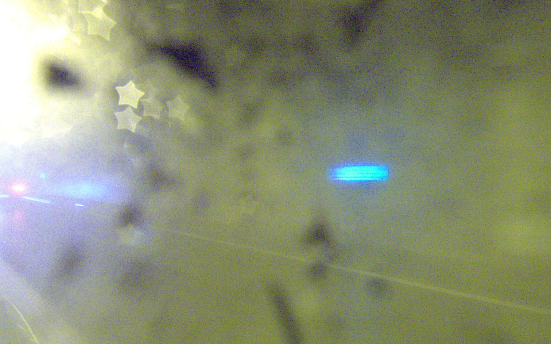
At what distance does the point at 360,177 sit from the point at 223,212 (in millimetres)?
4231

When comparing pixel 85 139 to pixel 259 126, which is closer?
pixel 259 126

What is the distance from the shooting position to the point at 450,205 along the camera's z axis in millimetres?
5313

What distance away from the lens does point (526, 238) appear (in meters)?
4.60

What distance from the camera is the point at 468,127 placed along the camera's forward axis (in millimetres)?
5174

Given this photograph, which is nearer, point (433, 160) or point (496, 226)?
point (496, 226)

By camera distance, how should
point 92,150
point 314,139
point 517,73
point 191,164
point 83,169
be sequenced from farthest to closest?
point 83,169
point 92,150
point 191,164
point 314,139
point 517,73

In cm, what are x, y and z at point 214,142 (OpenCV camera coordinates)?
(-191, -88, 945)

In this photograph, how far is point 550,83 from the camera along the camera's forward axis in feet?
14.9

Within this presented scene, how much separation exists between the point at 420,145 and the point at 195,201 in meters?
6.88

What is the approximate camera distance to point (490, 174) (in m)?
4.99

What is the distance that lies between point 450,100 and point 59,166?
22.7 metres

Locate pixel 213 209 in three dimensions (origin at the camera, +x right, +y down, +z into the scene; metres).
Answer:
(-1.88, 1.09, 9.19)

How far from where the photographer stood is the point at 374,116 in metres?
6.19

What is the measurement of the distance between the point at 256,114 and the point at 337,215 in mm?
3444

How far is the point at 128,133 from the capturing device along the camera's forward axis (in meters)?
13.0

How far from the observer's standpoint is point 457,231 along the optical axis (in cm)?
518

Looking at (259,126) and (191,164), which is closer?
(259,126)

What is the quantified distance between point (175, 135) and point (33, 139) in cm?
1879

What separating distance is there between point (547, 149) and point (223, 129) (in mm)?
7212

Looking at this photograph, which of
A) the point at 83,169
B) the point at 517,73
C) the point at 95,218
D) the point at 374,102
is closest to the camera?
the point at 517,73

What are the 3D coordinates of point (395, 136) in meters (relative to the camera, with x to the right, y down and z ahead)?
(2.31, -0.66, 5.96)

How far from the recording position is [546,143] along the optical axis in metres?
4.58
